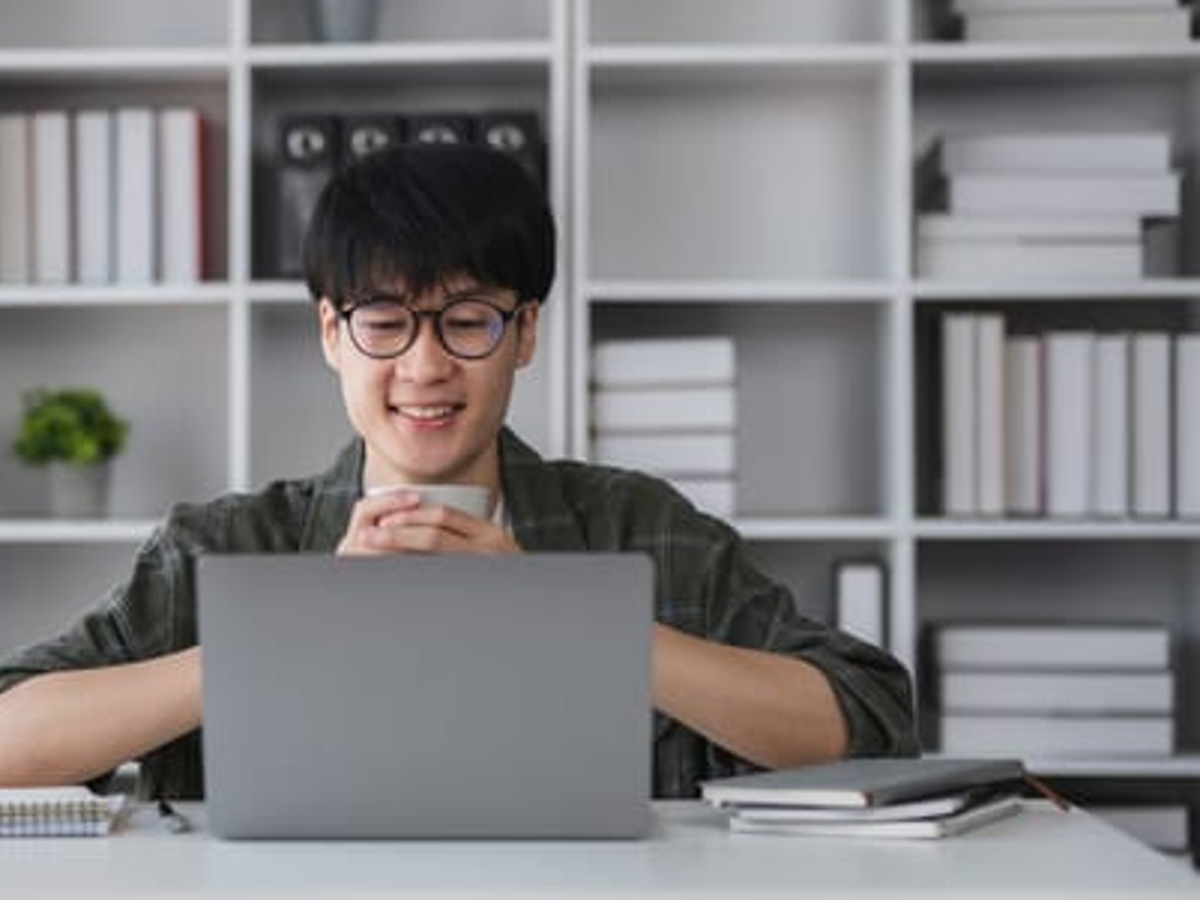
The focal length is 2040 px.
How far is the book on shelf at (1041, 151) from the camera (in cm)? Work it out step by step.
Edge pixels: (940, 153), (1171, 153)
True span ≈ 36.7 cm
Span in pixels = 1171 - 940 = 231 px
Distance from the camera = focal length * true span / span in pixels = 2040 * 36.7 / 231 = 324.1 cm
